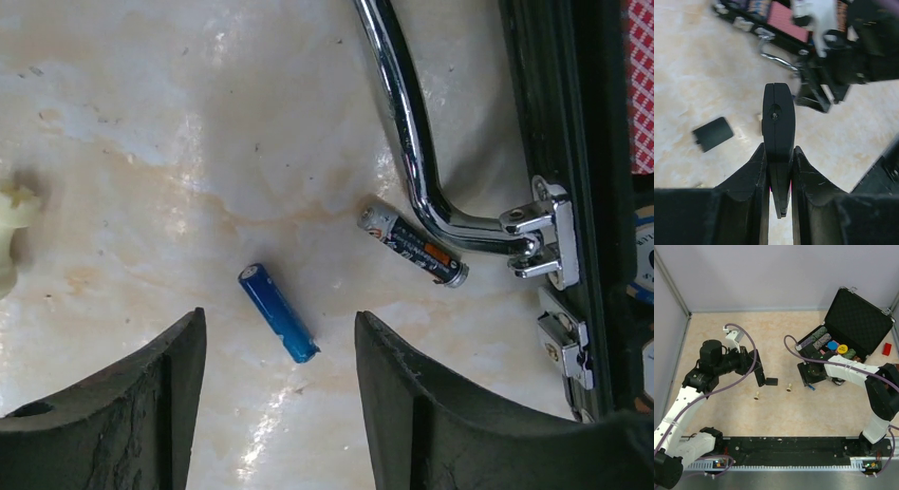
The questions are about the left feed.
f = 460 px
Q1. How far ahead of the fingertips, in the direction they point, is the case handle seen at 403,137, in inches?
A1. ~1.3 inches.

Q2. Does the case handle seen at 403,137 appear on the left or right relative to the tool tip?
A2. Right.

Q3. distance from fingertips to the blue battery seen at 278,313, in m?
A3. ~0.016 metres.

